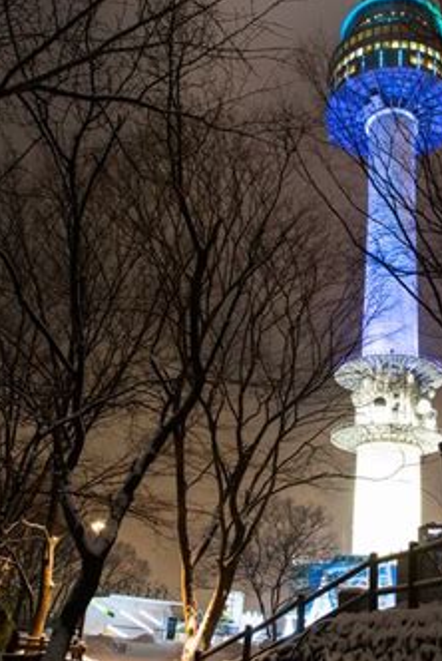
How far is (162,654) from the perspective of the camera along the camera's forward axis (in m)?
30.5

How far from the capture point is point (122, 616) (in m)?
49.1

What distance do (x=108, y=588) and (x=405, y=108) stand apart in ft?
186

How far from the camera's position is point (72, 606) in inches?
264

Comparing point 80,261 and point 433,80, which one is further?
point 433,80

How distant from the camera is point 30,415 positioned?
10331 millimetres

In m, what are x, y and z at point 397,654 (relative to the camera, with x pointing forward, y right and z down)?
(8.14, 2.28, 4.17)

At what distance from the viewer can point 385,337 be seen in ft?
174

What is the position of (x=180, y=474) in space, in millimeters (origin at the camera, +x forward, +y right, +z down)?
(17319, -985, 3779)

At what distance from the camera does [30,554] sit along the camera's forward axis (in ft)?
87.2

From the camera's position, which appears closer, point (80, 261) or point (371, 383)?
point (80, 261)

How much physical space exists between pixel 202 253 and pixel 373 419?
4806 centimetres

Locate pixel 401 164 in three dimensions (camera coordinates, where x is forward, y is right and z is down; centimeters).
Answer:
(1640, 461, -419)

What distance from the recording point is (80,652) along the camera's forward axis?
16535mm

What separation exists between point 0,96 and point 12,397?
774 cm

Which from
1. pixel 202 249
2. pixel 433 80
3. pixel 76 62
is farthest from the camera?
pixel 433 80

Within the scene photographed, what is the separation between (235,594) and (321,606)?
14.2m

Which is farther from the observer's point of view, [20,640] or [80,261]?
[20,640]

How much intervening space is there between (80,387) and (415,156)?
9.77m

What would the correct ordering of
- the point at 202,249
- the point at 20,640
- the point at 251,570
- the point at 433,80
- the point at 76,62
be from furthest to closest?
the point at 251,570 → the point at 433,80 → the point at 20,640 → the point at 202,249 → the point at 76,62

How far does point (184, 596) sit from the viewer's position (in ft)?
55.6

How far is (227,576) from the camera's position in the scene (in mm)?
17086

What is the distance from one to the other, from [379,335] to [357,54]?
70.9 ft
